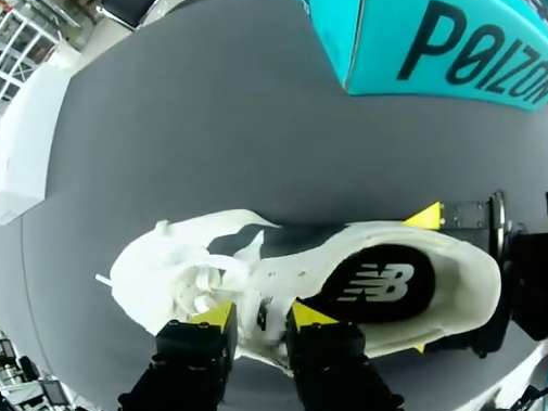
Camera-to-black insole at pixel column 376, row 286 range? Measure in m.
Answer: 0.151 metres
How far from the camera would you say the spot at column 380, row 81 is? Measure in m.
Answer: 0.182 metres
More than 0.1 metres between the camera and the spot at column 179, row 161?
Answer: yes
